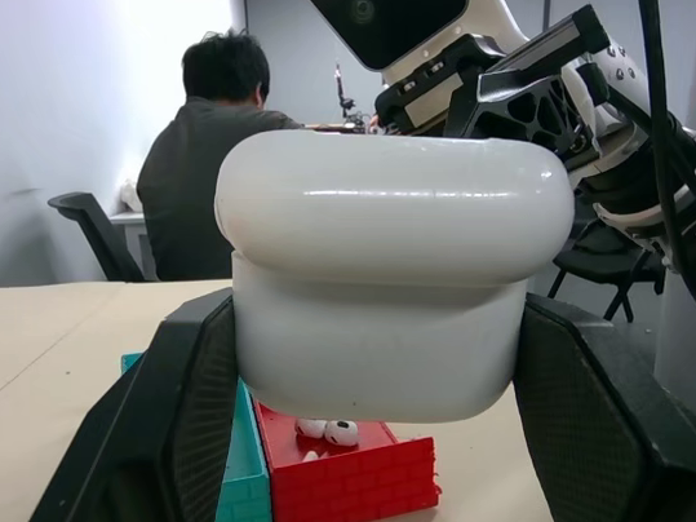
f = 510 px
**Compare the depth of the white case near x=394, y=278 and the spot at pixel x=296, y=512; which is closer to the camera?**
the white case near x=394, y=278

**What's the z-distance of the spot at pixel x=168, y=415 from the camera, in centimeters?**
6.1 cm

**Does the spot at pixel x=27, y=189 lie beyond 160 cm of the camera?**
no

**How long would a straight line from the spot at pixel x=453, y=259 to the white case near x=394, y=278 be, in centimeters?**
1.0 cm

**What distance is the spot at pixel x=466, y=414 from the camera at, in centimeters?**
8.6 cm

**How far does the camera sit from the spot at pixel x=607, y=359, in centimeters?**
6.8 cm

